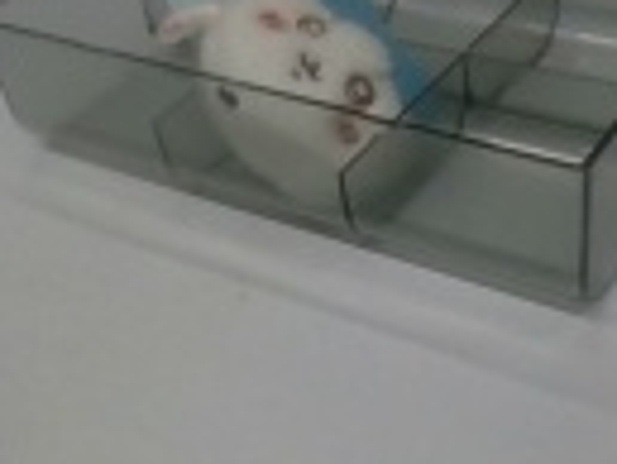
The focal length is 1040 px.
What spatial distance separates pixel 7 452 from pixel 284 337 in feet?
0.216

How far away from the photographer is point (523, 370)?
0.224 m

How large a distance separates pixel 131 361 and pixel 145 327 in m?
0.012

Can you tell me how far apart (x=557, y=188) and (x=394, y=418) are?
59 millimetres

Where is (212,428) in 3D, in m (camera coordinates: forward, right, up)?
(0.224, -0.020, -0.043)

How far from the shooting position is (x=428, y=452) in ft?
0.689

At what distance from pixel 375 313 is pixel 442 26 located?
13.4 cm

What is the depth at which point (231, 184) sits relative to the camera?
277mm

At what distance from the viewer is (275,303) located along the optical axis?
0.831ft

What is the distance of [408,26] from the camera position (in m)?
0.348

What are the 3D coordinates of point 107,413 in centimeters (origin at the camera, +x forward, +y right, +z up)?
(23.3, -4.4, -4.1)

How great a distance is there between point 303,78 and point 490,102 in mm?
62

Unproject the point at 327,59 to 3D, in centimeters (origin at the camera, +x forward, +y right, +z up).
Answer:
(26.4, 0.5, 4.3)

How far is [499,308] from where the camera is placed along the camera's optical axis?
0.240m

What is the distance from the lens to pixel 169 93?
264 mm

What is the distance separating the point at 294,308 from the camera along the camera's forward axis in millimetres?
251

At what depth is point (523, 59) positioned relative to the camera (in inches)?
12.20

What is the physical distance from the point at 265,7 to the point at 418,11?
9.3 centimetres
